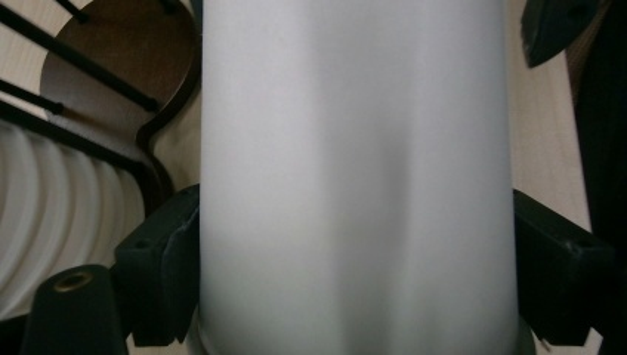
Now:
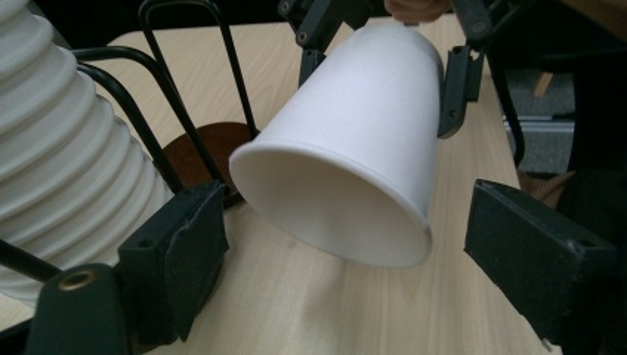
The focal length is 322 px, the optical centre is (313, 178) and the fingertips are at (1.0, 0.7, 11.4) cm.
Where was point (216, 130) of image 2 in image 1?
[114, 7]
